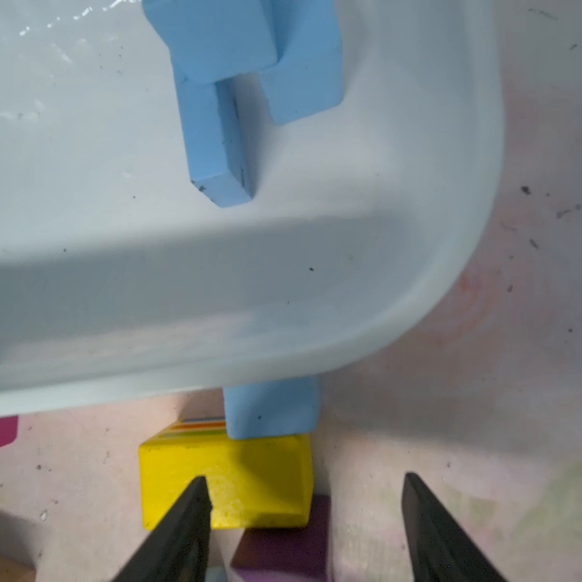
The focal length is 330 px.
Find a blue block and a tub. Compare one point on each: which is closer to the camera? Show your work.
Blue block: pixel (270, 409), depth: about 10.7 cm
Tub: pixel (131, 312), depth: about 14.1 cm
Compare the depths: 10.7 < 14.1
Answer: blue block
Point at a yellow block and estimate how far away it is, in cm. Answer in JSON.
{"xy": [251, 473], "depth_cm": 10.9}
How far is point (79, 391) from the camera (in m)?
0.077
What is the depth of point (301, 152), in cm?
13.5
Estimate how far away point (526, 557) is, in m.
0.124
